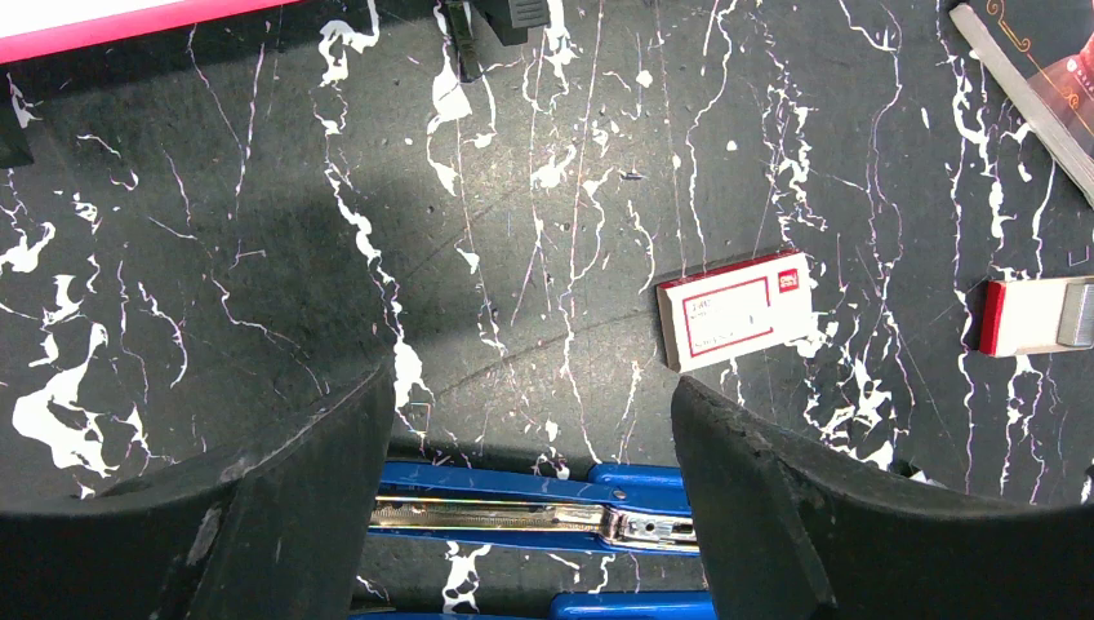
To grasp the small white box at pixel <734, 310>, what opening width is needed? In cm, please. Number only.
4.1
